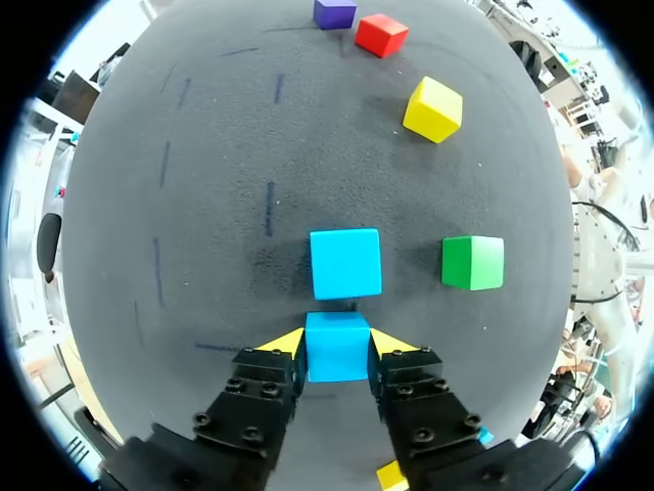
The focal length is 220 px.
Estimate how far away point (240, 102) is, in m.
0.113
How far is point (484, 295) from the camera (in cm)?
13.5
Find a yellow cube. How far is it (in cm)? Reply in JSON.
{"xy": [434, 107], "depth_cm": 9.7}
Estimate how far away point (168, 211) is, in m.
0.109
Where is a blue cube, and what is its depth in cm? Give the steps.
Position in the image: (345, 256)
Edge pixels: (311, 266), (380, 261)
Apparent size = sqrt((380 - 311)^2 + (266 - 261)^2) = 69 px
Actual size: about 3.0 cm
Distance from the camera = focal length * actual size / apparent size = 220 * 3.0 / 69 = 9.6 cm
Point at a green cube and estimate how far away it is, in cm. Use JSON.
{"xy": [473, 260], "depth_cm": 9.9}
